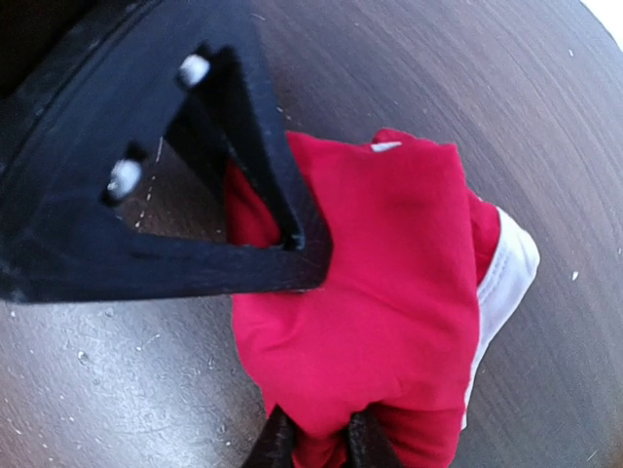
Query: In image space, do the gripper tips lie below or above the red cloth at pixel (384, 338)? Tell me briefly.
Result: In the camera image, the gripper tips are below the red cloth at pixel (384, 338).
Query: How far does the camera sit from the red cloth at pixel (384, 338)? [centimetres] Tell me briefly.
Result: Around 7.9 centimetres.
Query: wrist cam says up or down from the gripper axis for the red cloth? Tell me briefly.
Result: Nudge it up.
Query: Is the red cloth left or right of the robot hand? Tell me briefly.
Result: Should be right.
